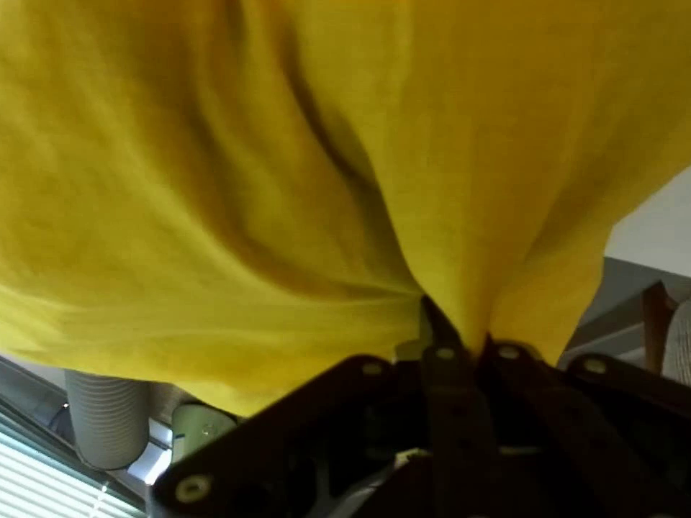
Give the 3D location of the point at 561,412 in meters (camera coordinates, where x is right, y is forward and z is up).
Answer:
(0.039, 0.096, -0.028)

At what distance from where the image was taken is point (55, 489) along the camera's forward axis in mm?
1142

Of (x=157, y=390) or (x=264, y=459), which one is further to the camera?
(x=157, y=390)

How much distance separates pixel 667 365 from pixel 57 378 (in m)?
1.18

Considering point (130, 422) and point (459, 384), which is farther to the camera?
point (130, 422)

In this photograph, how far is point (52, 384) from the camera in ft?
4.02

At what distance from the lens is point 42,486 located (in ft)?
3.71

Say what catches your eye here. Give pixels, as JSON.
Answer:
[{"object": "cushion", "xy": [165, 202]}]

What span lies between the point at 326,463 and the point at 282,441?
0.02 m

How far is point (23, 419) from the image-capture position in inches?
45.40

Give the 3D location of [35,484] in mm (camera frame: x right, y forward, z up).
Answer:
(-654, 1124, -477)

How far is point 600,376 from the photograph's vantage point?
4.54 inches

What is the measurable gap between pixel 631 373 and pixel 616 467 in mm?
43

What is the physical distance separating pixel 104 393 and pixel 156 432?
27.5cm

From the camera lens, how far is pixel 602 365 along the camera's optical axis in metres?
0.12

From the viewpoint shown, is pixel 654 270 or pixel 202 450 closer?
pixel 202 450

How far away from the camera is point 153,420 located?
109.1 cm

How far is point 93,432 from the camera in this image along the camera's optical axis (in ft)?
3.08
